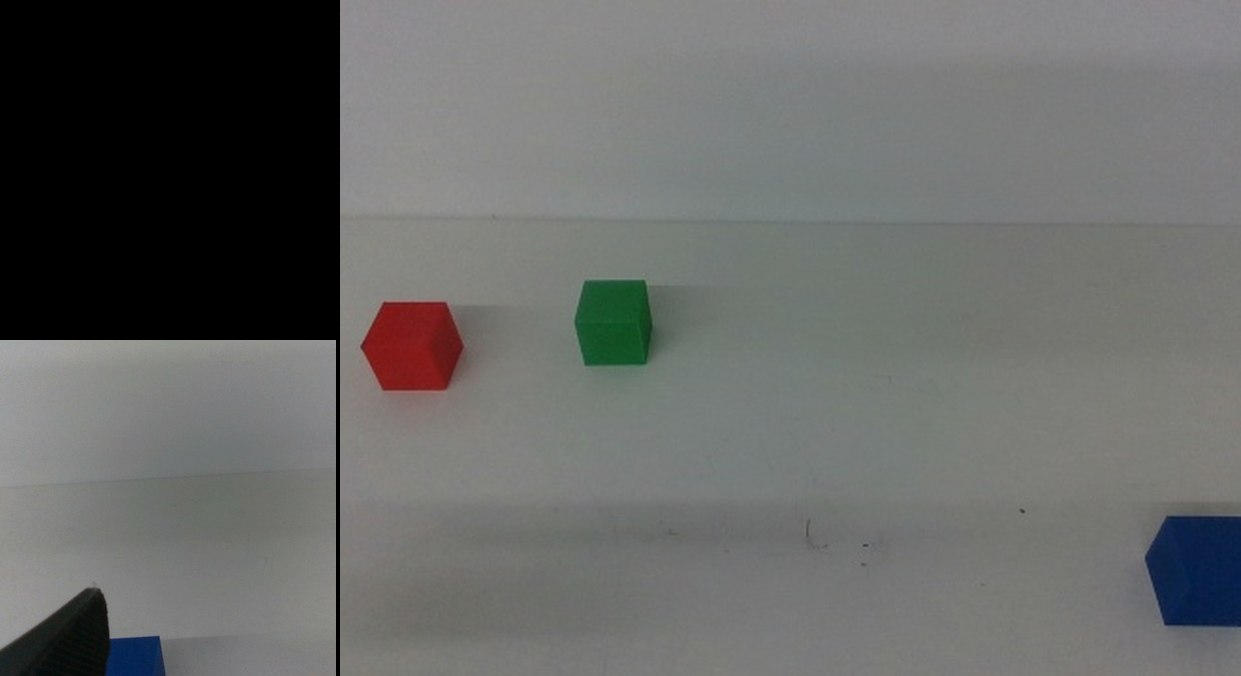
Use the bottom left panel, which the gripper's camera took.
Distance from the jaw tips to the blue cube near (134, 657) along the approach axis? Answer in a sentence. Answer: Along the gripper's pointing direction, the blue cube near (134, 657) lies ahead of the fingertips by 4.8 in.
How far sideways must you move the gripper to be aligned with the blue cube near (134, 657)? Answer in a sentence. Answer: The arm's lateral step to align the jaws with the blue cube near (134, 657) is 2.2 in left.
